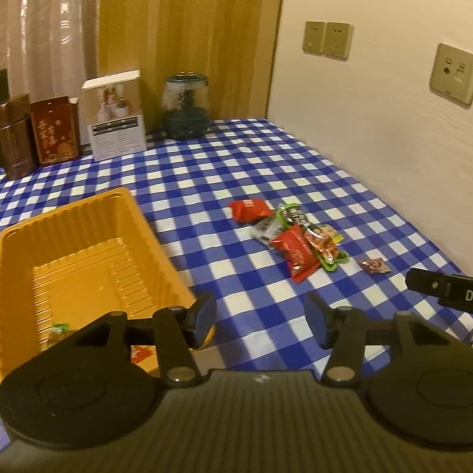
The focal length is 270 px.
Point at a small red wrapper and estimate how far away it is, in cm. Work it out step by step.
Position in the image: (303, 263)
Endpoints: (283, 232), (309, 275)
Size in pixels = √((309 - 283)² + (275 - 232)²) = 50 px
Actual size ≈ 6.5 cm
Distance = focal length · actual size / size in pixels = 270 · 6.5 / 50 = 35.1 cm
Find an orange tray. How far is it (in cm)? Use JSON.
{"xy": [87, 258], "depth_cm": 32.3}
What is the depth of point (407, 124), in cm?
41.5
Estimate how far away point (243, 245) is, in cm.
37.7
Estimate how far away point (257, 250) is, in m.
0.37
